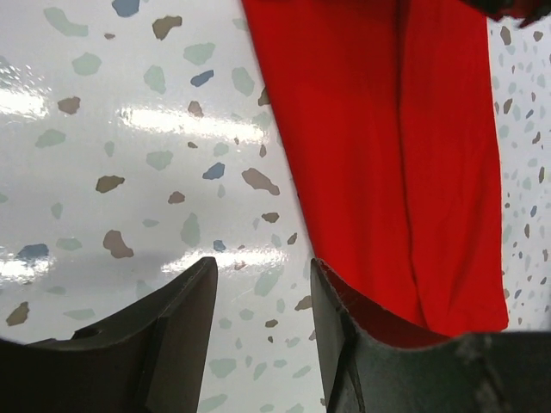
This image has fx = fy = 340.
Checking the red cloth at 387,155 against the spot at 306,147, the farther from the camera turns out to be the red cloth at 387,155.
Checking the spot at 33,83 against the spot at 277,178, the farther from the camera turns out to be the spot at 277,178.
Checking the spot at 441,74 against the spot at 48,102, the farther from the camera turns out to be the spot at 441,74.
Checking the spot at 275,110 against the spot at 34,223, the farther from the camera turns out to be the spot at 275,110.
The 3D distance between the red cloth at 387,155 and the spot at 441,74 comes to 96 millimeters.
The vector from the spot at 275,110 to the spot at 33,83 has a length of 136 millimeters.
